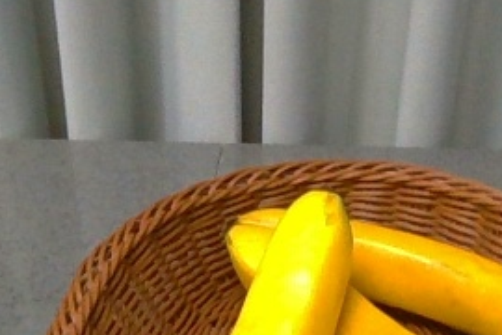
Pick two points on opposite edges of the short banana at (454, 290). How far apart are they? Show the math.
Physical size ≈ 3.9 cm
Edge pixels: (442, 323), (469, 251)
Size in pixels = sqrt((469 - 442)^2 + (323 - 251)^2) = 77 px
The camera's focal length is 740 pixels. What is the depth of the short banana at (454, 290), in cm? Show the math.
Distance from the camera = focal length * physical size / size in pixels = 740 * 3.9 / 77 = 37.5 cm
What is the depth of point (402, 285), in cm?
38.6
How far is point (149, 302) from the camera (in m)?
0.38
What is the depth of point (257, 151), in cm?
64.5
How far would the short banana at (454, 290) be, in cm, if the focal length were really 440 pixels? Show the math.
Distance from the camera = focal length * physical size / size in pixels = 440 * 3.9 / 77 = 22.3 cm
